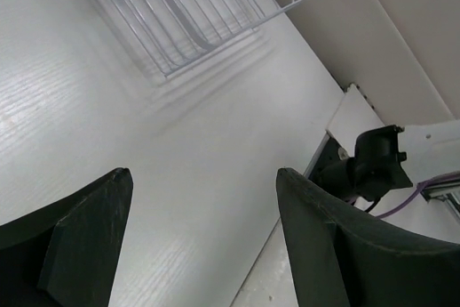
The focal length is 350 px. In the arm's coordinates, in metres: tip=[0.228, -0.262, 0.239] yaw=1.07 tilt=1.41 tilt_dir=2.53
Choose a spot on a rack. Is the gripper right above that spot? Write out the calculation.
Rack: at (175, 4)
Going straight down, the gripper lands at: (67, 251)
Error right in the image ≈ 0.039 m
Error up in the image ≈ 0.241 m
Image right, in the arm's axes = (cos(yaw), sin(yaw)) = (cos(1.07), sin(1.07)) = (0.480, 0.877)
Image up, in the arm's axes = (-sin(yaw), cos(yaw)) = (-0.877, 0.480)
Move = error right * image right + error up * image up = 0.039 * (0.480, 0.877) + 0.241 * (-0.877, 0.480) = (-0.193, 0.150) m
Goal = tip + move = (0.228, -0.262) + (-0.193, 0.150) = (0.035, -0.112) m
Length of the move = sqrt((-0.193)^2 + 0.150^2) = 0.244 m
Lined up (within 0.02 m)? 0.244 >= 0.02, so no
